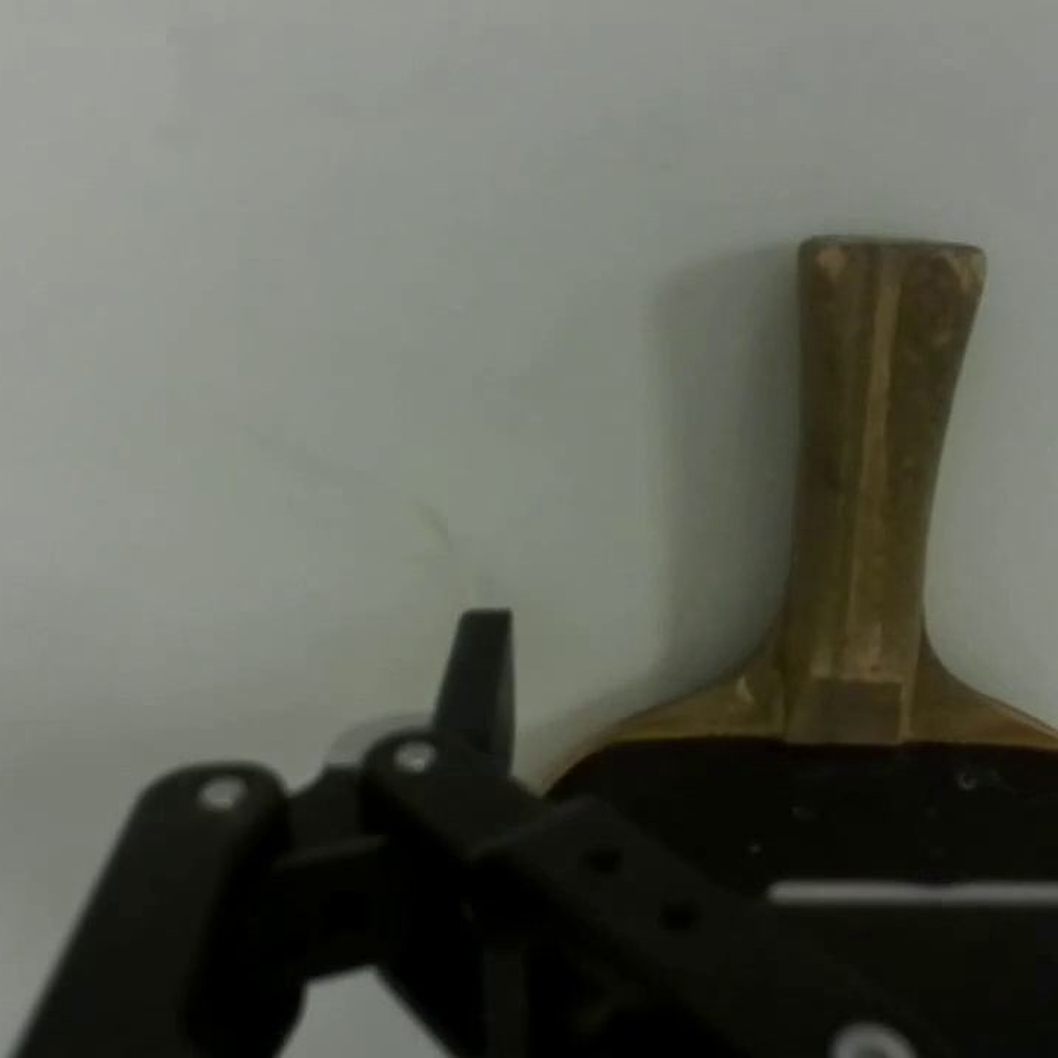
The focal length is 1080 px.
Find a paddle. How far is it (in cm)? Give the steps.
Location: (870, 800)
Edges: (852, 879), (882, 239)
Size in pixels = √((882 - 852)² + (879 - 239)²) = 641 px
Actual size ≈ 12.1 cm
Depth = focal length · actual size / size in pixels = 1080 · 12.1 / 641 = 20.4 cm
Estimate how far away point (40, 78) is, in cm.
19.8
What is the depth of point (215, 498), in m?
0.226
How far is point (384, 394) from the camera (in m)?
0.218
